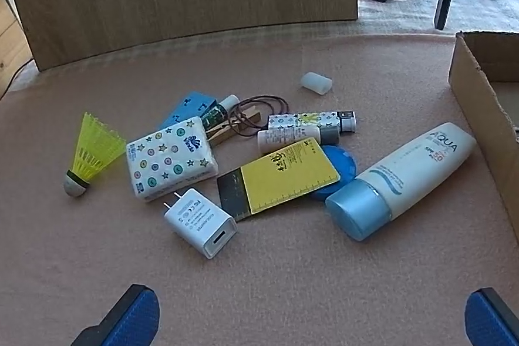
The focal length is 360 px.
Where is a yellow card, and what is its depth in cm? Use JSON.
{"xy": [289, 183], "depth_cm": 29.1}
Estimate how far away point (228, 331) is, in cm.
23.4
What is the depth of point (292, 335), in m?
0.230
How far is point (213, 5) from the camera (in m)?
0.447
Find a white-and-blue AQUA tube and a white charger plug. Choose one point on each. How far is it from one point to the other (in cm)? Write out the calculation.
White-and-blue AQUA tube: pixel (400, 180), depth: about 26.4 cm
White charger plug: pixel (202, 223), depth: about 26.2 cm
Gap in the image plane: about 15.1 cm
Depth gap = 26.4 - 26.2 = 0.2 cm
Straight-line distance = sqrt(gap in the image plane^2 + depth gap^2) = sqrt(15.1^2 + 0.2^2) = 15.1 cm
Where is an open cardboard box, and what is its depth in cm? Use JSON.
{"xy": [515, 153], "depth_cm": 24.1}
